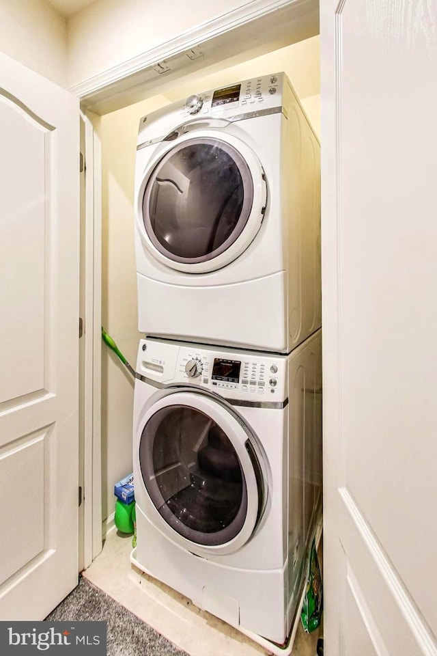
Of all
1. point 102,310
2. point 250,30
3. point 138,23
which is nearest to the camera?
point 250,30

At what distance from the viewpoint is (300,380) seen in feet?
4.04

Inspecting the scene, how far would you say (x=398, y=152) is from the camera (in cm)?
43

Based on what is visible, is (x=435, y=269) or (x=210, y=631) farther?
(x=210, y=631)

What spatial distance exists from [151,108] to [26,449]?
1.96 metres

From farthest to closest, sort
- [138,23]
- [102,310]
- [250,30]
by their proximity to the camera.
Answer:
[102,310] > [138,23] > [250,30]

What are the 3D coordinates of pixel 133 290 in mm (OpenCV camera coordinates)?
(-524, -234, 1865)

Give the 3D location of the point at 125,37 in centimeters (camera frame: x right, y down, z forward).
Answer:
(-38, -119, 123)

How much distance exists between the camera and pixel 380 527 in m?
0.50

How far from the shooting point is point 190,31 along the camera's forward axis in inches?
42.2

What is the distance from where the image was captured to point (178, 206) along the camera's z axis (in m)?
1.20

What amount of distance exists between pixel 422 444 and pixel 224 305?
32.3 inches

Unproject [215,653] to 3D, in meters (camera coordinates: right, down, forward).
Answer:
(-0.01, 1.23, 1.14)

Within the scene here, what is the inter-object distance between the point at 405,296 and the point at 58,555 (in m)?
1.64

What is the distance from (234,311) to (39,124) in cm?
103

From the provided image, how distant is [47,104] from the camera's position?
1169mm

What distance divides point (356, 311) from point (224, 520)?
98 cm

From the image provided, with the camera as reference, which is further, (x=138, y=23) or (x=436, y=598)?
(x=138, y=23)

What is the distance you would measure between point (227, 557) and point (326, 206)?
1.27 metres

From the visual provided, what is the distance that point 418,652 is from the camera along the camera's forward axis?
1.27 ft

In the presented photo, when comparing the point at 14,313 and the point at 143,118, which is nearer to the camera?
the point at 14,313

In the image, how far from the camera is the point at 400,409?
0.44 m

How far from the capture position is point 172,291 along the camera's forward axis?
4.08ft
